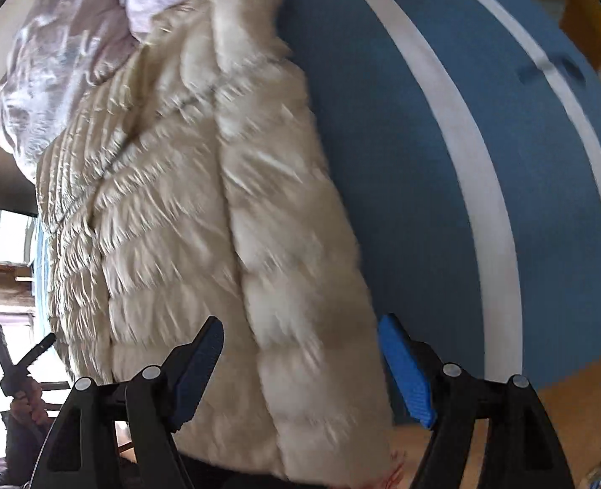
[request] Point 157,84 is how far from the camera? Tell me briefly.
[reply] Measured from the camera, point 157,84 is 21.0 centimeters away.
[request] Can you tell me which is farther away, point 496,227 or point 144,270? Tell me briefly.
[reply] As for point 496,227 and point 144,270, the farther away is point 144,270.
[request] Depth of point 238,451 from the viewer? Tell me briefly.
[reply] The distance from the camera to point 238,451 is 13.9 centimeters.
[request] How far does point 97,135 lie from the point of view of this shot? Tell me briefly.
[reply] From the lens, point 97,135 is about 22.7 centimeters away.
